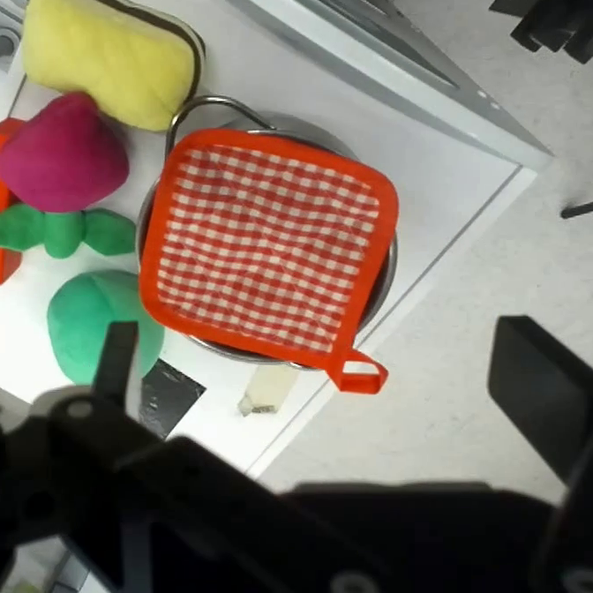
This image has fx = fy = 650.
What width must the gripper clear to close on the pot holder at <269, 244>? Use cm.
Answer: Around 11.5 centimetres
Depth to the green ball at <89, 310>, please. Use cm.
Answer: Around 34.5 centimetres
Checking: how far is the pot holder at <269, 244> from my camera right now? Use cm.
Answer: Around 30.4 centimetres
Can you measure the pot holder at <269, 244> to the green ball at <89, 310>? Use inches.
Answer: Around 4.2 inches
